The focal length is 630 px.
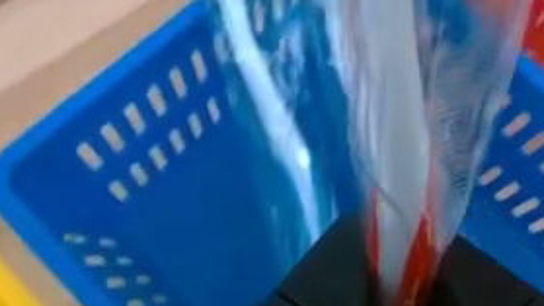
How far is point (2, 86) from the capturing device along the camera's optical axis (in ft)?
0.659

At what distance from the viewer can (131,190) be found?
17.8cm

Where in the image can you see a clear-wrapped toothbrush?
(355, 38)

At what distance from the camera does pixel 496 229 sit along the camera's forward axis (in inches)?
7.54

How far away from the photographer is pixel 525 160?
169mm

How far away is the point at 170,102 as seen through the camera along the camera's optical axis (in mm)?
166

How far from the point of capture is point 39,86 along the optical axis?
0.201 m

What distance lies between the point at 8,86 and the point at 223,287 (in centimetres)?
9.0

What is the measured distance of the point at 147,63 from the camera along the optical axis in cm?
14.8

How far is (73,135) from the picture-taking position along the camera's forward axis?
0.478 ft

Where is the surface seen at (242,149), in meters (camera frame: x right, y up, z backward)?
(-0.008, 0.001, -0.197)

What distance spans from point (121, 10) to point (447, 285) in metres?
0.163

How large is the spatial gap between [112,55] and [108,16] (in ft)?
0.045

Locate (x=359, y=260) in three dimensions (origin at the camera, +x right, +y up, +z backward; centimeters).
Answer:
(1.2, -1.5, -8.6)
